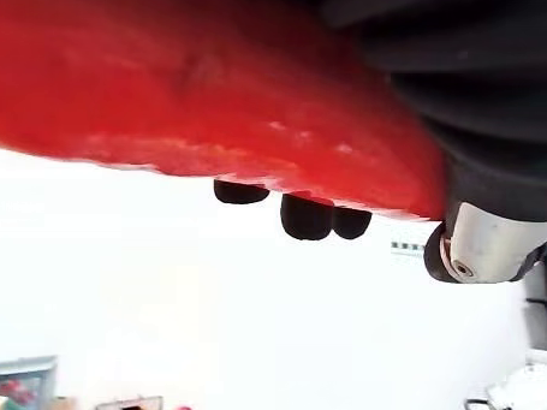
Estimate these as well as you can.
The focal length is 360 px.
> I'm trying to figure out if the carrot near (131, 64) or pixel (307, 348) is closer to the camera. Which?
carrot near (131, 64)
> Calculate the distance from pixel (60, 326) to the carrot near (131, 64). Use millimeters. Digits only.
1903
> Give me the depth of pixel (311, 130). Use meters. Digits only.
0.075
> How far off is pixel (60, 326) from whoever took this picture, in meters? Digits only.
1.628
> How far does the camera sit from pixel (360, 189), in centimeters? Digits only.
9.7
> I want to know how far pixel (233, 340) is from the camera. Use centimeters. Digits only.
187.6
